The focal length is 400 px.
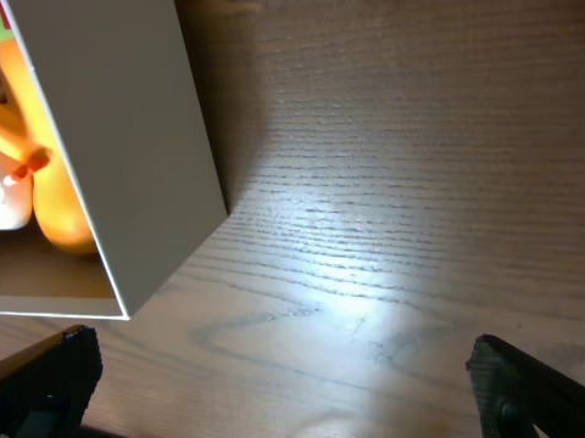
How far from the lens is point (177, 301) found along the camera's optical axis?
297mm

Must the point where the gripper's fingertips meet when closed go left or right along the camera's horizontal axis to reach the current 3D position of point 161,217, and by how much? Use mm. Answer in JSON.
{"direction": "left", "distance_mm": 59}

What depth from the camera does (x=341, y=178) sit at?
222 millimetres

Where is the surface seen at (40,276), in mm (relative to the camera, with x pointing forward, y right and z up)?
(212, -138, -32)

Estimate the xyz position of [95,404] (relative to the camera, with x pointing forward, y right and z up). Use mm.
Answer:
(391, -199, -187)

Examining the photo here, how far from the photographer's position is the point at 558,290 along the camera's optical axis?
0.707 feet

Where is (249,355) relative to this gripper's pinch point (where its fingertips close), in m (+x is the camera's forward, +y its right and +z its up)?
(0.206, -0.030, -0.070)

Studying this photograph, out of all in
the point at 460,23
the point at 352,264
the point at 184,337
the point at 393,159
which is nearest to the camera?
the point at 460,23

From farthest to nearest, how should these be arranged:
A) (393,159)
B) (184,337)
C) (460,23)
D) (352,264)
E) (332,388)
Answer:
(184,337)
(332,388)
(352,264)
(393,159)
(460,23)

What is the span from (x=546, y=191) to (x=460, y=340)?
103 mm

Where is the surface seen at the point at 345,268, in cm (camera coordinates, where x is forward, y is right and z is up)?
(24.5, 3.3, -3.0)

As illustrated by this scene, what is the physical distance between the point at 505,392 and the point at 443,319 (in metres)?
0.168

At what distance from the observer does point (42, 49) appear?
12.8 centimetres

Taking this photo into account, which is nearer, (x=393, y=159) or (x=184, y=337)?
(x=393, y=159)

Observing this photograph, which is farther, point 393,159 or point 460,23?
point 393,159

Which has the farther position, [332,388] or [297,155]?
[332,388]

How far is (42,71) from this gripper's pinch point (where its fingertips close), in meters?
0.120

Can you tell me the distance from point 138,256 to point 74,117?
6.1cm

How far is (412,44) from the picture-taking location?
18.5 cm

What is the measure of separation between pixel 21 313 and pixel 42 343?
0.416 ft

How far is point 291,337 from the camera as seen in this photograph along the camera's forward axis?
282mm

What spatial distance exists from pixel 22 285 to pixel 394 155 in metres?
0.210

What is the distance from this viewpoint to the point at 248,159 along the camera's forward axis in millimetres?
232

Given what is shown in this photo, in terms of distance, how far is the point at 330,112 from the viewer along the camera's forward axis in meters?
0.208

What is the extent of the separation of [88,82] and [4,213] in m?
0.105

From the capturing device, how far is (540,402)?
0.239 ft

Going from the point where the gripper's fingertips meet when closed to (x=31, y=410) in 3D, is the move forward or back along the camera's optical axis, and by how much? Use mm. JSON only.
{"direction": "back", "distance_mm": 23}
